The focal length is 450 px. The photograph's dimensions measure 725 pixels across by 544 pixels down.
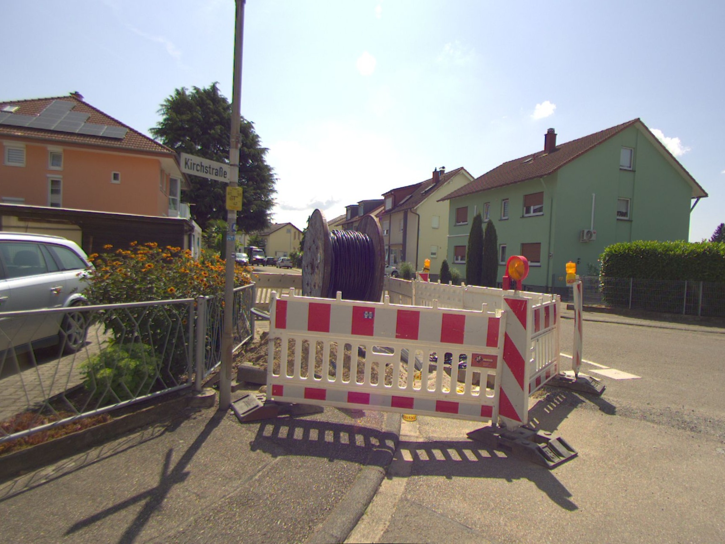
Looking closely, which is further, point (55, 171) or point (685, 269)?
point (55, 171)

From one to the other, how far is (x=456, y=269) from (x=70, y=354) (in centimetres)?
2500

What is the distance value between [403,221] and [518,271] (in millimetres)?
18687

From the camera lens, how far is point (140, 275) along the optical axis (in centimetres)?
460

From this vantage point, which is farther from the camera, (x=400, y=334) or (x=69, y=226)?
(x=69, y=226)

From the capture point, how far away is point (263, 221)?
49.1 m

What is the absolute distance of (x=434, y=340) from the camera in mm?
4025

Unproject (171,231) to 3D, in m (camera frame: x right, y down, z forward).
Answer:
(-5.46, -1.10, 13.00)

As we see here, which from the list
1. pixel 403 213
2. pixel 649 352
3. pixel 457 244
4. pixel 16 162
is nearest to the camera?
pixel 649 352

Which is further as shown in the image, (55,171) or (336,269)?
(55,171)

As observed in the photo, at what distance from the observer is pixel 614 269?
51.2 ft

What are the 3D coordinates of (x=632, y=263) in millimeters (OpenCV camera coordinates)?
(9471, -277, 15265)

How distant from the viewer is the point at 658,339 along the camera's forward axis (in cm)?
864

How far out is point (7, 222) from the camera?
47.0ft

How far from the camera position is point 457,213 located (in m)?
33.0

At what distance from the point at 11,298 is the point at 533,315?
18.5 feet

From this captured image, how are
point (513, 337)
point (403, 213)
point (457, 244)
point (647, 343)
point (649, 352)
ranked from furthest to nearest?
1. point (403, 213)
2. point (457, 244)
3. point (647, 343)
4. point (649, 352)
5. point (513, 337)

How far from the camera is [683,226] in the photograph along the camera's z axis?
86.6 feet

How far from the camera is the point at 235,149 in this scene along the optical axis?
4.08m

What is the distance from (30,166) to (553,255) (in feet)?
93.7

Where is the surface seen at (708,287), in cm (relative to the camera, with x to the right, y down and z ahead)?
(1124, 48, 1404)

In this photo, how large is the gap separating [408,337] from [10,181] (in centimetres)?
2873

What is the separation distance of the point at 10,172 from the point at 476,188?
26673mm
